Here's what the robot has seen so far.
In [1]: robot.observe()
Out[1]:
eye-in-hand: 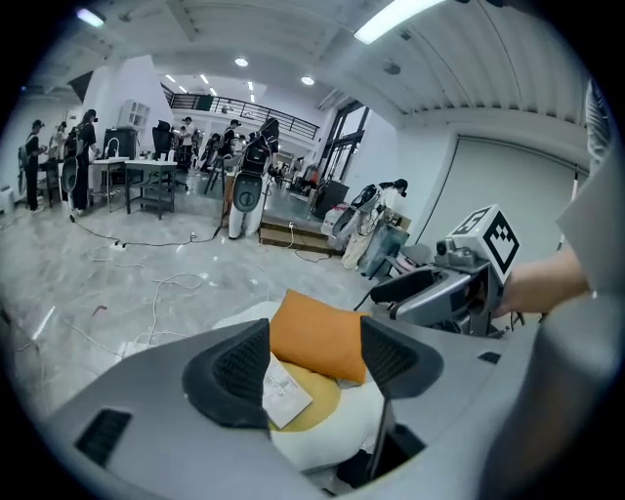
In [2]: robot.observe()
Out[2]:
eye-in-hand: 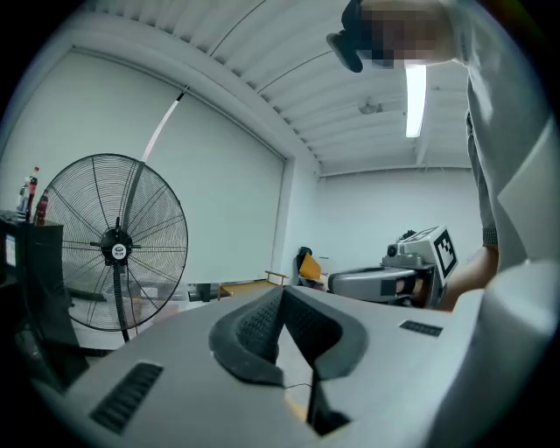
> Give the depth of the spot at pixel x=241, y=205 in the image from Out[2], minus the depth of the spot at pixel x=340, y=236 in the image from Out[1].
-0.69 metres
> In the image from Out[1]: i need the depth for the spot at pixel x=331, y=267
1.93 metres
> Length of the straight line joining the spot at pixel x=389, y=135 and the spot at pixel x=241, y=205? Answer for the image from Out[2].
2.20 metres
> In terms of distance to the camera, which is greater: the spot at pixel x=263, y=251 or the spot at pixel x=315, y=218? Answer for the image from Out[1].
the spot at pixel x=315, y=218
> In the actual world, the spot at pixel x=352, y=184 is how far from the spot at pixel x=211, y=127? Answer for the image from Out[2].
2.35 metres
